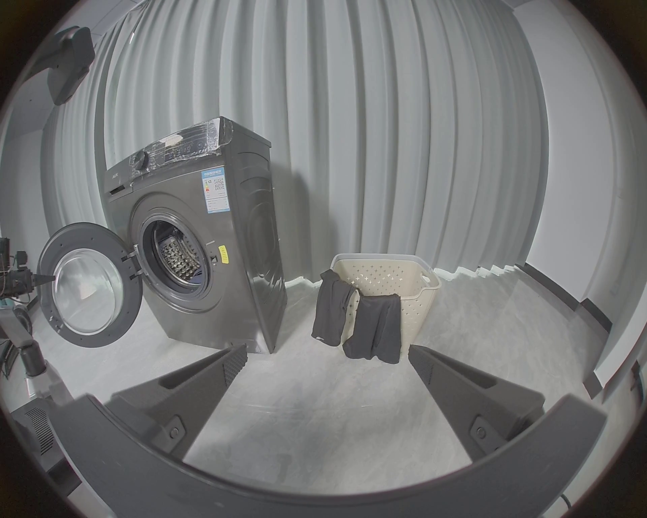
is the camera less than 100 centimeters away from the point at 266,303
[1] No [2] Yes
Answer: [2]
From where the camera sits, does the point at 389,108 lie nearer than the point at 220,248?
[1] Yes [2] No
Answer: [2]
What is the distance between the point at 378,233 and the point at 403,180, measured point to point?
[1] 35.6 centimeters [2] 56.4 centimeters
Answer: [1]
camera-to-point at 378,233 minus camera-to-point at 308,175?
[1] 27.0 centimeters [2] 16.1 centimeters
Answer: [2]
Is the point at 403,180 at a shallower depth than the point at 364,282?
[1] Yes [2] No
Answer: [2]
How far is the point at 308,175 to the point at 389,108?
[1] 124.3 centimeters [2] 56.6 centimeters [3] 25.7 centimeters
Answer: [2]
